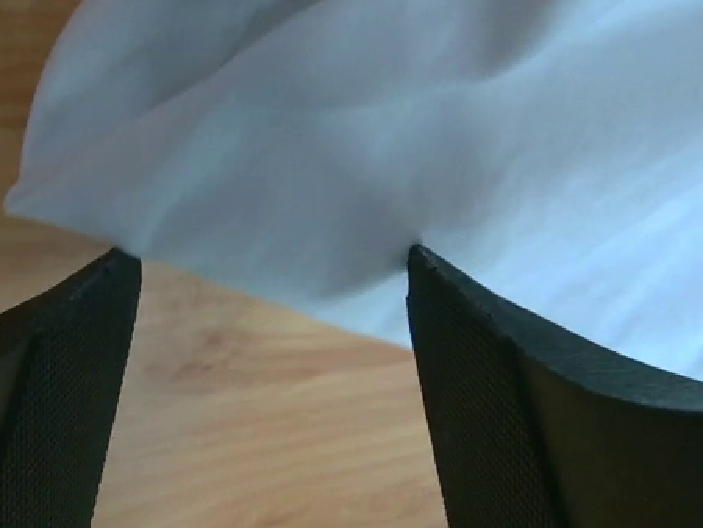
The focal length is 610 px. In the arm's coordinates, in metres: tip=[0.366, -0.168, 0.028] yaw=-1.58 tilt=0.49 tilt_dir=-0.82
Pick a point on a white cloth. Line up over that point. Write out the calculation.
White cloth: pixel (385, 27)
Where the gripper would land: (270, 262)
Error right in the image ≈ 0.024 m
Error up in the image ≈ 0.056 m
Image right, in the arm's axes = (cos(yaw), sin(yaw)) = (cos(-1.58), sin(-1.58)) = (-0.009, -1.000)
Image up, in the arm's axes = (-sin(yaw), cos(yaw)) = (1.000, -0.009)
Move = error right * image right + error up * image up = 0.024 * (-0.009, -1.000) + 0.056 * (1.000, -0.009) = (0.056, -0.025) m
New position = tip + move = (0.366, -0.168) + (0.056, -0.025) = (0.422, -0.193) m
Distance to move = sqrt(0.056^2 + (-0.025)^2) = 0.061 m
Already lined up (within 0.02 m)? 0.061 >= 0.02, so no
